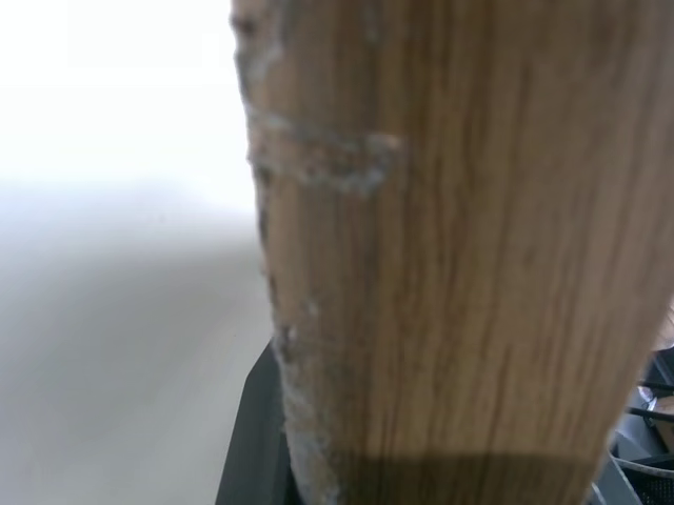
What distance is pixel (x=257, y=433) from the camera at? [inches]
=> About 2.5 in from the camera.
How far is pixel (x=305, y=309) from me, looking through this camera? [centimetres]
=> 5.0 cm.
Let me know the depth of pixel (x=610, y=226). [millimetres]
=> I'd estimate 43 mm.
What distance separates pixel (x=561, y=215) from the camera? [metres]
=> Looks like 0.043 m.
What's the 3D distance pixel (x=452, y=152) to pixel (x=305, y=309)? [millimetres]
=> It's about 25 mm.
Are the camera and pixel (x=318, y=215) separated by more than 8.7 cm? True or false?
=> False
